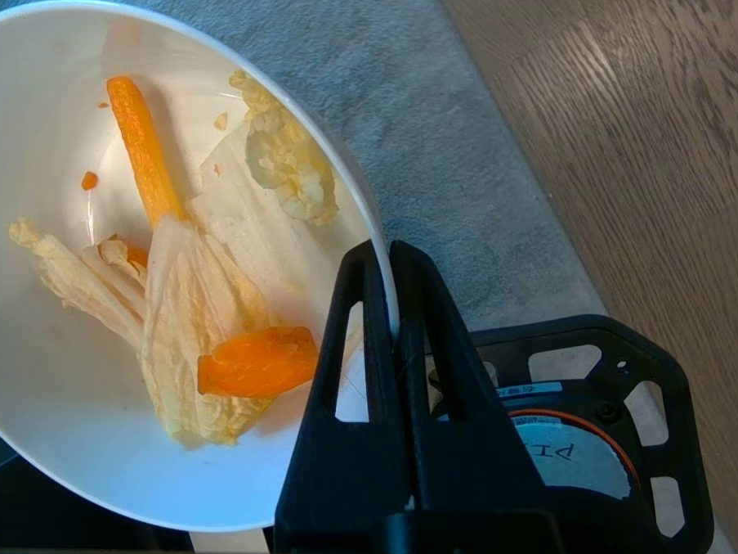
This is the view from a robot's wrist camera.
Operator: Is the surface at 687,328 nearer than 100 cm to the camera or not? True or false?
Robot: True
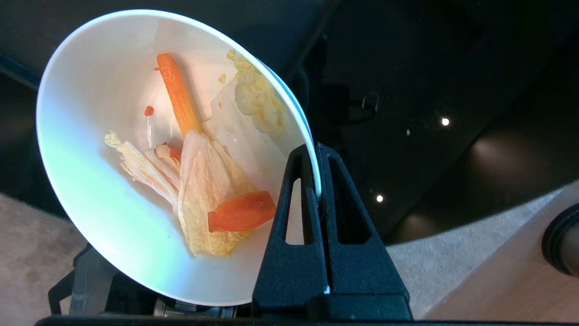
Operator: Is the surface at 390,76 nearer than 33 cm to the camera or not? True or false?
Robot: True
